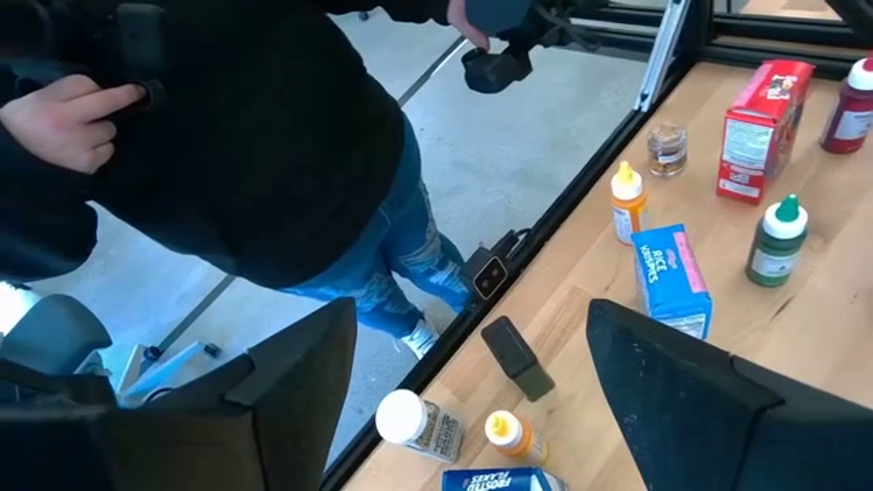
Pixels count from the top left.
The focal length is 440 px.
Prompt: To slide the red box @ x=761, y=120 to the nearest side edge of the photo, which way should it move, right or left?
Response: Right

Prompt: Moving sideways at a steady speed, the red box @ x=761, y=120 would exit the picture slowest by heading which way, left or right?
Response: Left

